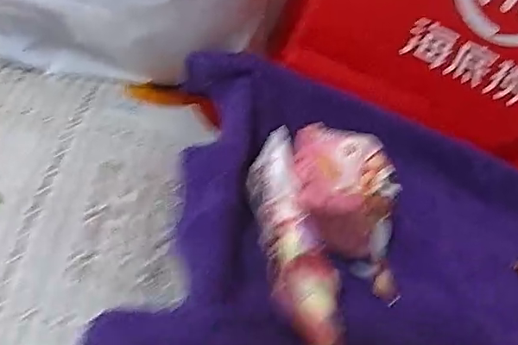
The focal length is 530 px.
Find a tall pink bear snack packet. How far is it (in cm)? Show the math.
Pixel: (304, 279)
Endpoints: (266, 254), (321, 241)
Span in the image = √((321 - 266)² + (254 - 241)²) = 57 px
Actual span ≈ 2.5 cm
Distance = focal length · actual span / span in the image = 530 · 2.5 / 57 = 23.2 cm
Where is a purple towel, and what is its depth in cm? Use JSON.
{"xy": [467, 217], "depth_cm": 35.9}
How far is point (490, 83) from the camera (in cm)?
33.6
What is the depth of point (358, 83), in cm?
34.3
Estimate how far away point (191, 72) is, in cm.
30.8
